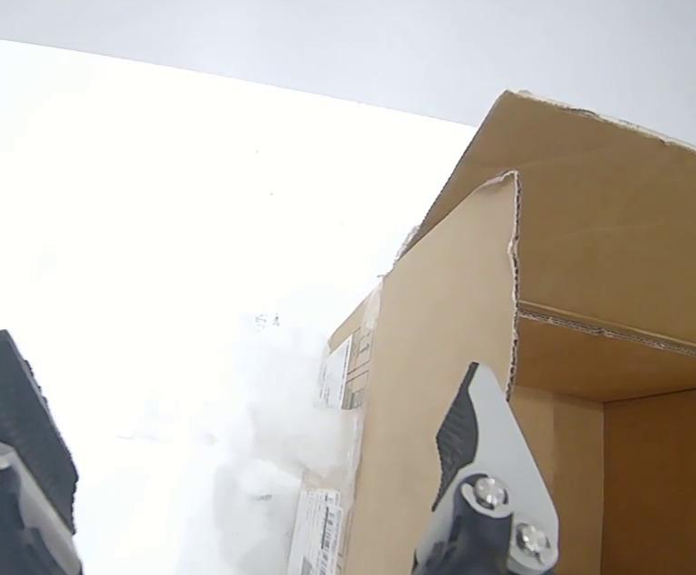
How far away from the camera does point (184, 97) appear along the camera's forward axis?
0.49 m

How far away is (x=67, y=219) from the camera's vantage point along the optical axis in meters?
0.40

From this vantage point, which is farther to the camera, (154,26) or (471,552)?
(154,26)

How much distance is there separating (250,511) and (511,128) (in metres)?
0.34

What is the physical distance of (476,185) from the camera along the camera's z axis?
0.23 metres

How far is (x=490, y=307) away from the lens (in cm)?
16.2

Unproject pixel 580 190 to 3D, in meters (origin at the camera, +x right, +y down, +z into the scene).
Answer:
(0.104, -0.043, 0.230)

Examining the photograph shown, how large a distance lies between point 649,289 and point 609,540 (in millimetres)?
287

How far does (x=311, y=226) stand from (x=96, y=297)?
0.760 feet

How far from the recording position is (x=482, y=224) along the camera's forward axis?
183mm

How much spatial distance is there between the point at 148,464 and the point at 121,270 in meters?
0.19

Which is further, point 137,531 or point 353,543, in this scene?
point 137,531

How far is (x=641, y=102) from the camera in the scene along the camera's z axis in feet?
5.74

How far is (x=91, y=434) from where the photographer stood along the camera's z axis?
33.7cm

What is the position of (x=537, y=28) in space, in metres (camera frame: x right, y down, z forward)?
(0.638, -0.881, 1.737)

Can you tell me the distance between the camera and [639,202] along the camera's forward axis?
0.23 metres

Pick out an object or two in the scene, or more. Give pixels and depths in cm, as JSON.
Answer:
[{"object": "table", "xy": [89, 227], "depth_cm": 40.5}, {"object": "box", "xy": [589, 227], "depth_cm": 25.0}]

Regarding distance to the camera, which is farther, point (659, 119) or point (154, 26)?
point (659, 119)
